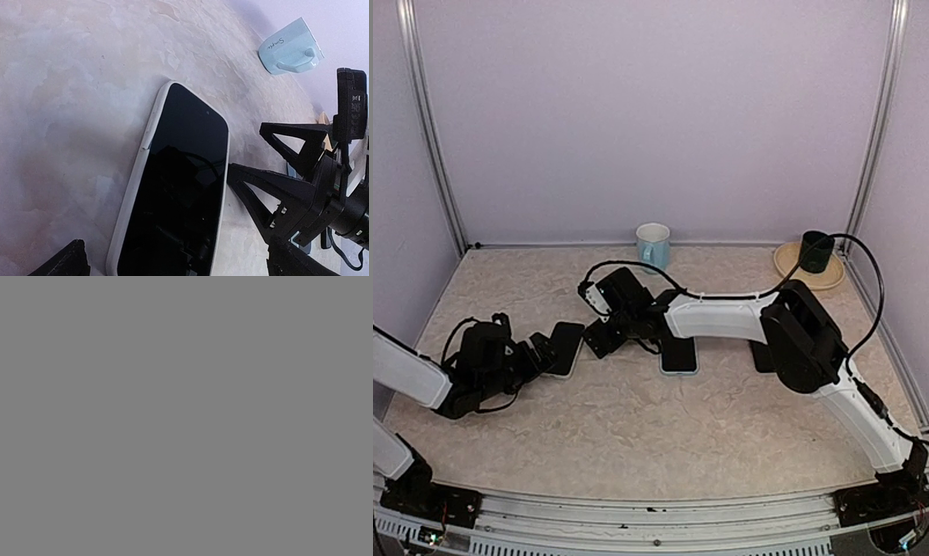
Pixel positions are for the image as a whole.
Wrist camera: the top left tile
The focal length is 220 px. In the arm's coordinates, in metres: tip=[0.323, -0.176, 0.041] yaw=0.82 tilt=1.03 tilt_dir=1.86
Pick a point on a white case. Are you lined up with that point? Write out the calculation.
White case: pixel (136, 183)
Going straight down, the gripper lands at: (146, 248)
Offset right in the picture ≈ -0.007 m
Offset up in the picture ≈ 0.038 m
Picture right, in the arm's axes = (cos(yaw), sin(yaw)) = (cos(0.82), sin(0.82)) = (0.682, 0.731)
Picture up, in the arm's axes = (-sin(yaw), cos(yaw)) = (-0.731, 0.682)
Move = offset right × picture right + offset up × picture up = -0.007 × (0.682, 0.731) + 0.038 × (-0.731, 0.682) = (-0.033, 0.021) m
Goal = tip + move = (0.323, -0.176) + (-0.033, 0.021) = (0.290, -0.155) m
Length of the move = √((-0.033)² + 0.021²) = 0.039 m
Lined up (within 0.02 m)? 0.039 ≥ 0.02, so no
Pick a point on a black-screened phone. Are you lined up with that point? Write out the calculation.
Black-screened phone: pixel (177, 194)
Going straight down, the gripper lands at: (146, 248)
Offset right in the picture ≈ 0.023 m
Offset up in the picture ≈ 0.034 m
Picture right, in the arm's axes = (cos(yaw), sin(yaw)) = (cos(0.82), sin(0.82)) = (0.682, 0.731)
Picture up, in the arm's axes = (-sin(yaw), cos(yaw)) = (-0.731, 0.682)
Move = offset right × picture right + offset up × picture up = 0.023 × (0.682, 0.731) + 0.034 × (-0.731, 0.682) = (-0.009, 0.040) m
Goal = tip + move = (0.323, -0.176) + (-0.009, 0.040) = (0.314, -0.136) m
Length of the move = √((-0.009)² + 0.040²) = 0.041 m
Lined up (within 0.02 m)? 0.041 ≥ 0.02, so no
